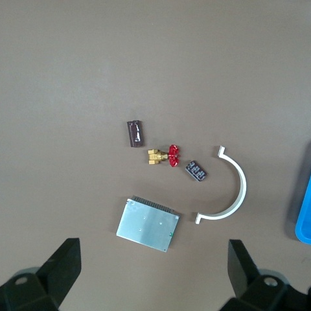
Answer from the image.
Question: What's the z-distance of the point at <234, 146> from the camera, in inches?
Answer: Approximately 23.7 inches

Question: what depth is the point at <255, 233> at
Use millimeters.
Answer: Approximately 621 millimeters

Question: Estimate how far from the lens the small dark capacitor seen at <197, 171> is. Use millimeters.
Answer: Approximately 591 millimeters

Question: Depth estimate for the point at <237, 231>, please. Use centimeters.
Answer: Approximately 62.5 centimeters

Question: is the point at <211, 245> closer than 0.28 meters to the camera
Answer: No

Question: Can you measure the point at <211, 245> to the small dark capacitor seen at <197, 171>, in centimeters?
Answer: Approximately 20.3 centimeters

